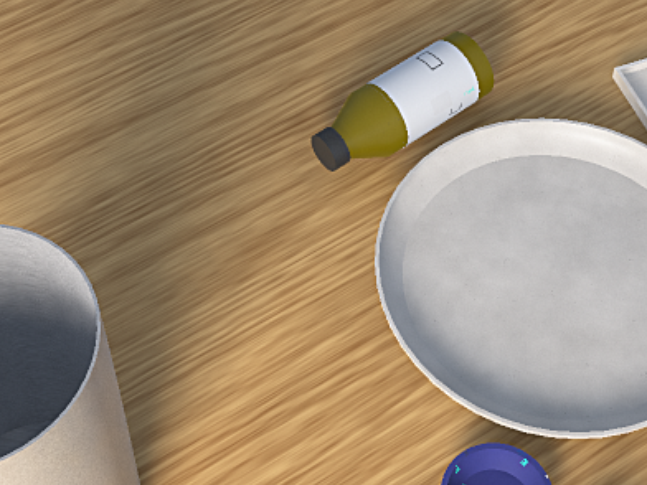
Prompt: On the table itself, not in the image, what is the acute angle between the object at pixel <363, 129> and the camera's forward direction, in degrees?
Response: approx. 53°

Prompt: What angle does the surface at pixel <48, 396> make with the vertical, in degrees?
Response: approx. 2°

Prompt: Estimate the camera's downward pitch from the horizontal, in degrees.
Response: approx. 58°

